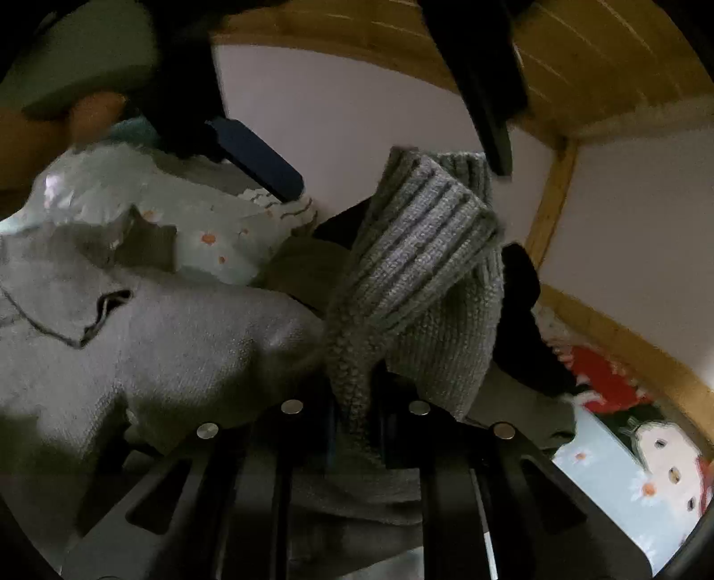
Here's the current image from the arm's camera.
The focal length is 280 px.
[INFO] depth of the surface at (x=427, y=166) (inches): 2.9
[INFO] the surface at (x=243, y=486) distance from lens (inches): 1.7
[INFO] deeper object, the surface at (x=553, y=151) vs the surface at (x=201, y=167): surface at (x=553, y=151)
